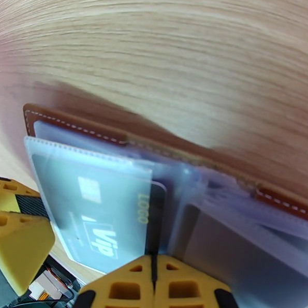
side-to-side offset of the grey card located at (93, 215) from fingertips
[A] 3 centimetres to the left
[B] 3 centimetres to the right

[A] 3 centimetres to the left

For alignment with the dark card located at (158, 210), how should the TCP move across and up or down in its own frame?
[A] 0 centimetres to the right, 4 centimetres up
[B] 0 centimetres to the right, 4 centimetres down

[A] 0 centimetres to the right, 4 centimetres up

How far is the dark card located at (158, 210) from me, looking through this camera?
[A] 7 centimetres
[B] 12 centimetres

[A] 7 centimetres

